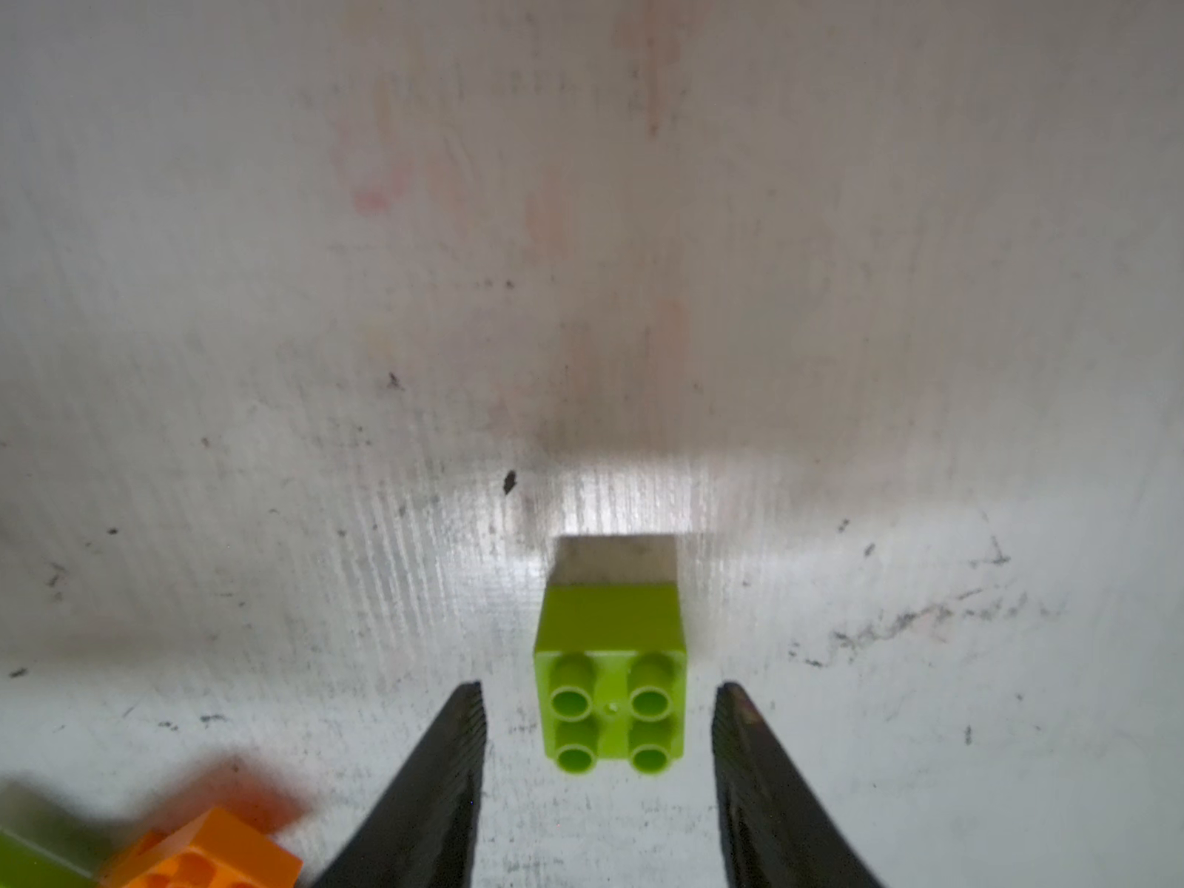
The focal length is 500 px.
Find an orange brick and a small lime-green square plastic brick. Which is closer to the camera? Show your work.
Orange brick: at (217, 852), depth ≈ 14.4 cm
Small lime-green square plastic brick: at (612, 658), depth ≈ 10.3 cm
Depths: 10.3 < 14.4
Closer to the camera: small lime-green square plastic brick
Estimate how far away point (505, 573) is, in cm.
12.4
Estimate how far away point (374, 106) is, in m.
0.086
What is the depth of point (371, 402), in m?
0.106
